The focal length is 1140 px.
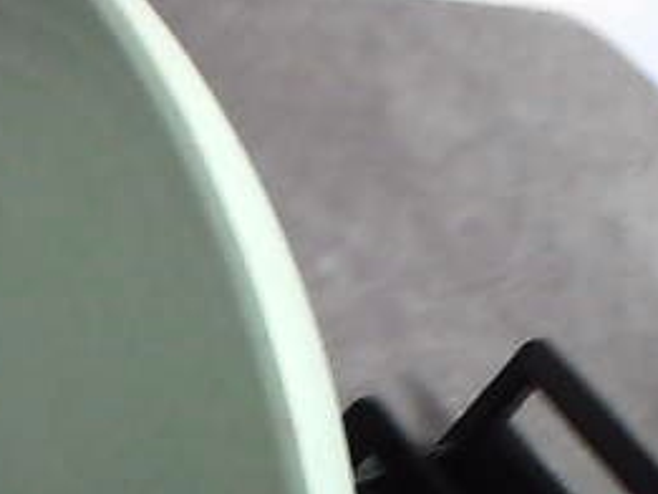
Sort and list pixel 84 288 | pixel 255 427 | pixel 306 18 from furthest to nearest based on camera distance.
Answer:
pixel 306 18, pixel 84 288, pixel 255 427

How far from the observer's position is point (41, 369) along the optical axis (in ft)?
0.570

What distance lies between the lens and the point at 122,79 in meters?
0.155

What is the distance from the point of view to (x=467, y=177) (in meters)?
0.731

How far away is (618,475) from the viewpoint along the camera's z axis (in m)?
0.439

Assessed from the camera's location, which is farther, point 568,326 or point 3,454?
point 568,326

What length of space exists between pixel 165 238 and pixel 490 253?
0.528m

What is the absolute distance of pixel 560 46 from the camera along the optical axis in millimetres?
1012

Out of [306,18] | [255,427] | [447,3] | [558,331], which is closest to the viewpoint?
[255,427]

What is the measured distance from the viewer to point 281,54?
74.2 cm

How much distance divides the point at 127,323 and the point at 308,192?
1.546 feet

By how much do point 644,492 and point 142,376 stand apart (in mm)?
320

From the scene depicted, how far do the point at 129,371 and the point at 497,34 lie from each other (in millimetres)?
841

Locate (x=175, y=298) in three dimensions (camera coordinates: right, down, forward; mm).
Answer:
(-21, 7, 153)

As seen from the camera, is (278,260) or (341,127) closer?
(278,260)

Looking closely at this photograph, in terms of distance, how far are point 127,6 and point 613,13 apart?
42.65 inches

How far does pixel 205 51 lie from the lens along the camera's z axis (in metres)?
0.701

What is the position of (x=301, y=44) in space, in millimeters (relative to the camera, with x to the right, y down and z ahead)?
(-18, -134, 766)

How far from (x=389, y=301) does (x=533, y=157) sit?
0.260 m

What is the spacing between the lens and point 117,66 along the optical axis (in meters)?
0.155

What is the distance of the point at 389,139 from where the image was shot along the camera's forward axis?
2.364 ft

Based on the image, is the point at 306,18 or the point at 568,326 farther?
the point at 306,18

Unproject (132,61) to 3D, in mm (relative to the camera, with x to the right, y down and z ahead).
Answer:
(-19, -18, 114)
